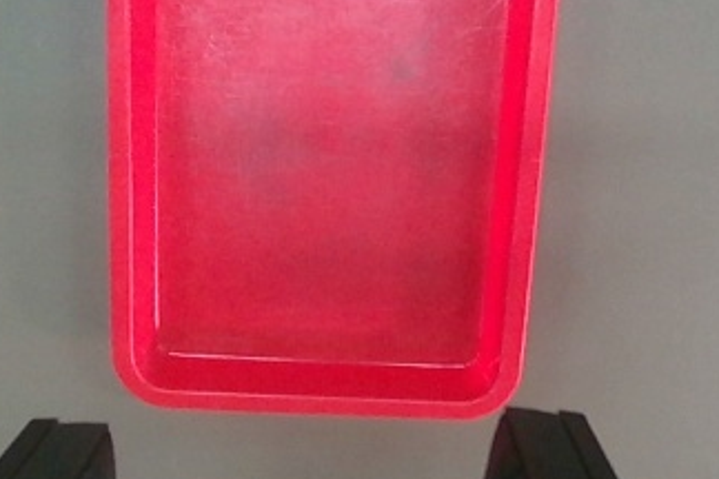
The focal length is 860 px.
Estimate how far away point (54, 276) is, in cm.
57.2
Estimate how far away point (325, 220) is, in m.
0.563
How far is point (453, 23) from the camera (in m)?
0.537
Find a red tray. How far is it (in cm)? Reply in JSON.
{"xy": [329, 47], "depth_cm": 54.0}
